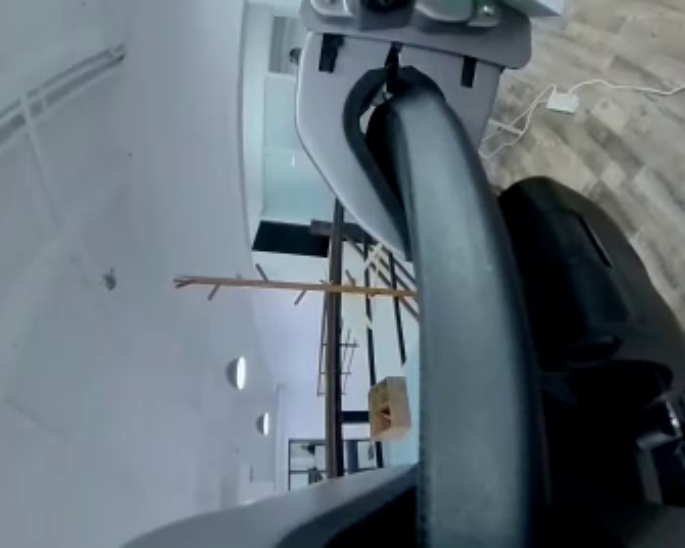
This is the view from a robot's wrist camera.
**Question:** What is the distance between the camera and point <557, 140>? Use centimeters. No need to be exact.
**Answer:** 136 centimeters

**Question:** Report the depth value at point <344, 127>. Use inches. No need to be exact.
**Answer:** 5 inches

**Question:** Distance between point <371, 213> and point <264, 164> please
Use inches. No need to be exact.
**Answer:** 244 inches

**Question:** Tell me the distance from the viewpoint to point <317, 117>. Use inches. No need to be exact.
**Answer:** 5 inches

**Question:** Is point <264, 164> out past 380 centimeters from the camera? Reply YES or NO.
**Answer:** YES

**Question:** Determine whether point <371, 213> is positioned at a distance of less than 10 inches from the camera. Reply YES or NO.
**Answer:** YES

